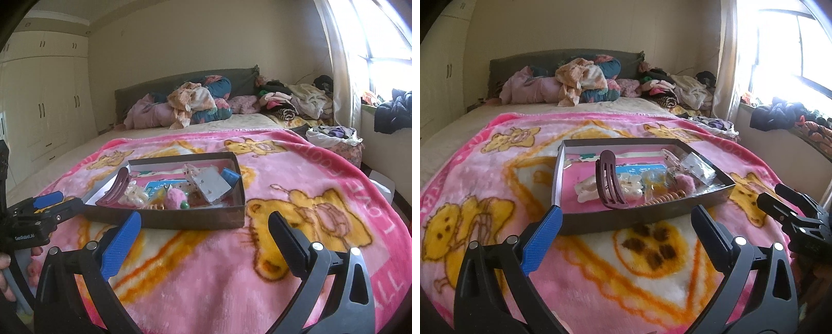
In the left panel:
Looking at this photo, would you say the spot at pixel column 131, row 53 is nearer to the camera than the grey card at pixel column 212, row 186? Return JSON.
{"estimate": false}
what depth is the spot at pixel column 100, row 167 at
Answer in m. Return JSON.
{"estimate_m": 0.518}
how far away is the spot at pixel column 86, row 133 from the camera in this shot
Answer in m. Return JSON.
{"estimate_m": 2.230}
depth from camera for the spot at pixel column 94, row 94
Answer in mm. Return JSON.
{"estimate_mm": 2177}
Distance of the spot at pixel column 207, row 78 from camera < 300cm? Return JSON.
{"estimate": true}
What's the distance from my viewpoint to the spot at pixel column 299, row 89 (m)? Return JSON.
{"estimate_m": 1.430}
